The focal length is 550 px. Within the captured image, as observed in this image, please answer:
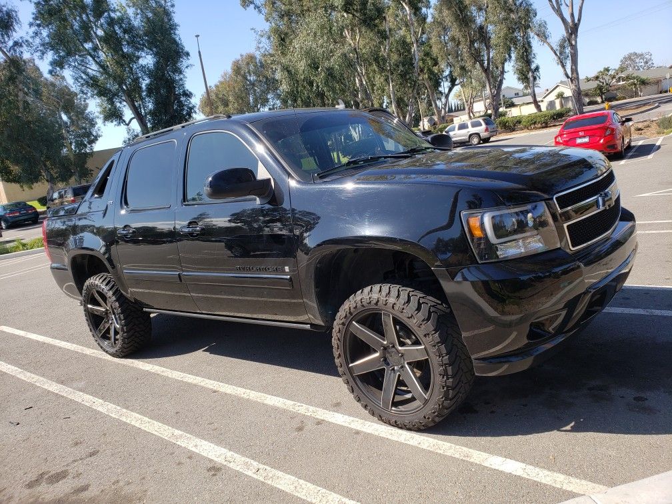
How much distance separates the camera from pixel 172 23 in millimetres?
34531

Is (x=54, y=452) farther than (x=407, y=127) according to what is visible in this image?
No

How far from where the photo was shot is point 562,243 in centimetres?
288

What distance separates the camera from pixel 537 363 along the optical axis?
2.85 metres

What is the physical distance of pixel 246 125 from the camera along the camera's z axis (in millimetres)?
3924

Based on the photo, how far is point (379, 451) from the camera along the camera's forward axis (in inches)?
122

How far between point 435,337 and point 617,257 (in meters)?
1.20

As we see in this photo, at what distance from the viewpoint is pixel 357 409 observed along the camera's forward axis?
3.65 meters

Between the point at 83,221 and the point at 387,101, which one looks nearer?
the point at 83,221

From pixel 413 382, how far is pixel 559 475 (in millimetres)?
870

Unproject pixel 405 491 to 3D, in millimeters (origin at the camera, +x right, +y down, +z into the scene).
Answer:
(343, 1177, 2699)

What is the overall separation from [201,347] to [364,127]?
106 inches

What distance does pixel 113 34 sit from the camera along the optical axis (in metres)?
32.4

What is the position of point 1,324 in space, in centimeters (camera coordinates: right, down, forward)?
(-459, 99, 752)

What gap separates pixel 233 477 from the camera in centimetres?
306

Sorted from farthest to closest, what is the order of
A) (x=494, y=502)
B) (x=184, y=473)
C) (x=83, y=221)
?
(x=83, y=221) → (x=184, y=473) → (x=494, y=502)

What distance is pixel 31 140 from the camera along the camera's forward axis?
38469 millimetres

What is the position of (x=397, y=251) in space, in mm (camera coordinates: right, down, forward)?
(361, -6, 3207)

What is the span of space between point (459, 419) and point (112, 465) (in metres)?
2.15

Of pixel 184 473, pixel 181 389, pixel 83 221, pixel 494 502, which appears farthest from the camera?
pixel 83 221

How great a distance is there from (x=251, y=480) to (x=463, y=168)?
83.2 inches

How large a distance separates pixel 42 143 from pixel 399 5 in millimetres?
27063

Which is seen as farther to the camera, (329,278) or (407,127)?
(407,127)
